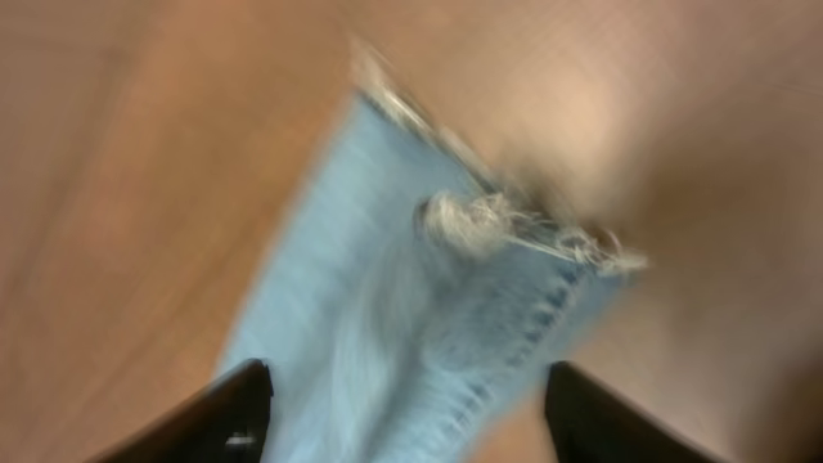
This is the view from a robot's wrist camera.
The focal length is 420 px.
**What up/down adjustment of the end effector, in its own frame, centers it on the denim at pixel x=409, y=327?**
75 millimetres down

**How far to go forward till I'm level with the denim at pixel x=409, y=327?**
Approximately 117 millimetres

